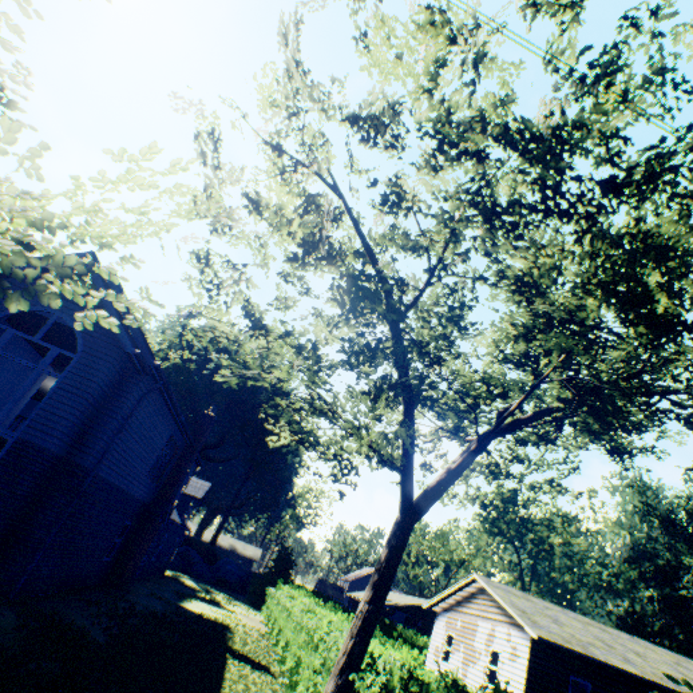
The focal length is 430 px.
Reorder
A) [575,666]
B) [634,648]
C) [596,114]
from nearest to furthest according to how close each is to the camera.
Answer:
[596,114], [575,666], [634,648]

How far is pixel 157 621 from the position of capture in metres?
15.5

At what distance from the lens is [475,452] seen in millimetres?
10101

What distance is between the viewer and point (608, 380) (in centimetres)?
976

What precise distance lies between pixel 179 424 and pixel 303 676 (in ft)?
36.7

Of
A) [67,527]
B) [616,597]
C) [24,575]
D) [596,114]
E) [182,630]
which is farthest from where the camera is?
[616,597]

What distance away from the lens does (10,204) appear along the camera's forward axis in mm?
2093

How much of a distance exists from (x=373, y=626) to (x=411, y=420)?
168 inches

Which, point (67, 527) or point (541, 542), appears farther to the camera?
point (541, 542)

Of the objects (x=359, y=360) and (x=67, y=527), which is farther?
(x=67, y=527)

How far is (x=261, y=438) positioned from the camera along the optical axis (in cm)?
5863

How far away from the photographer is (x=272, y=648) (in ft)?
60.4

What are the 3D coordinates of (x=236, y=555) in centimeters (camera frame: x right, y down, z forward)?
(-2005, 3865, 7821)

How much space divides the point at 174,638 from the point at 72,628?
4726mm

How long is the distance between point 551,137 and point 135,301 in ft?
14.9

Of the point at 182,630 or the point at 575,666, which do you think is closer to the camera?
the point at 182,630

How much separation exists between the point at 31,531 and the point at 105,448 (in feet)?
8.64

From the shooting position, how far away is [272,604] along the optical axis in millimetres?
27186

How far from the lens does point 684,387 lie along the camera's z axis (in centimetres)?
1051

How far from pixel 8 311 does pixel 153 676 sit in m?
10.4

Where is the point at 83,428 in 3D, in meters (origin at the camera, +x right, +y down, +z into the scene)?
(-7.40, 2.37, 12.57)

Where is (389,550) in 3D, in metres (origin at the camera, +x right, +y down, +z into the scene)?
(0.95, 4.39, 8.90)

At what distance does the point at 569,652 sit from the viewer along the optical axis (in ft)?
56.8
